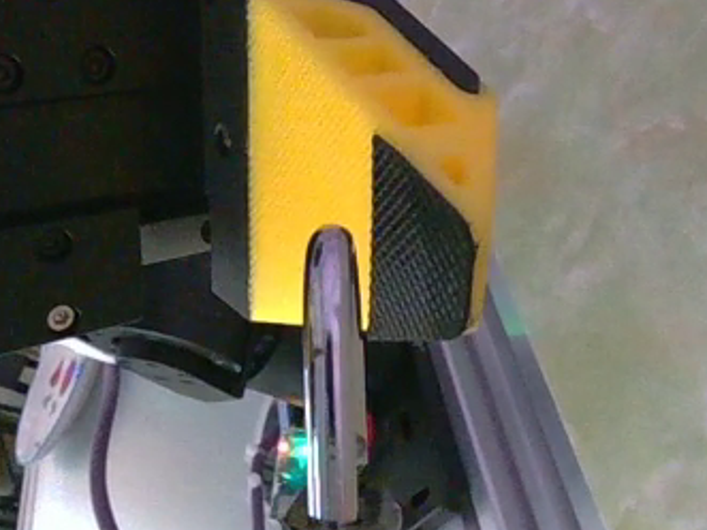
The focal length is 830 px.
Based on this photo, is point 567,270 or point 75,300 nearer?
point 75,300

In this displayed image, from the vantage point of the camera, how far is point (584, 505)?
0.279 metres

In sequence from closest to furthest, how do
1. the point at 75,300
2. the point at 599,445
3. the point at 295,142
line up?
the point at 295,142
the point at 75,300
the point at 599,445

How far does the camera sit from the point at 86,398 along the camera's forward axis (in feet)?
2.541

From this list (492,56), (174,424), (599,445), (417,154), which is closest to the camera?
(417,154)

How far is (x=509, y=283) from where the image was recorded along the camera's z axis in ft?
1.142

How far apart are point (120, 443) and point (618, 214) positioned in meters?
0.491

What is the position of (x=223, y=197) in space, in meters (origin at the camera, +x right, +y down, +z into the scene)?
(-0.024, -0.012, 0.154)

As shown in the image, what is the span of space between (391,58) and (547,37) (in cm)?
28.3

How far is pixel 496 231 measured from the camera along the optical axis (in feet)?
1.206

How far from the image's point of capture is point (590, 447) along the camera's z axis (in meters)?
0.283

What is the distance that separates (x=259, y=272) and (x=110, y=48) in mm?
46

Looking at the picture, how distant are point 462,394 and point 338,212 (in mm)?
237

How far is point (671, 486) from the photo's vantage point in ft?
0.829

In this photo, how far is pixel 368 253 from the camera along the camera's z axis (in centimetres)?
11.7

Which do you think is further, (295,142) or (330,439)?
(295,142)

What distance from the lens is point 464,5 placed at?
463 mm

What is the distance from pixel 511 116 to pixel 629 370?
15.1cm

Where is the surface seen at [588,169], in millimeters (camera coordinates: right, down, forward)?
(92, -37, 335)

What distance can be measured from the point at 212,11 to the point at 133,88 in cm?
2.0

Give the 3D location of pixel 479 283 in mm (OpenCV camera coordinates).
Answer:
(15, 2, 102)

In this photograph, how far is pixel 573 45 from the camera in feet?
1.221

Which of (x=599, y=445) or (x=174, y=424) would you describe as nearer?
(x=599, y=445)
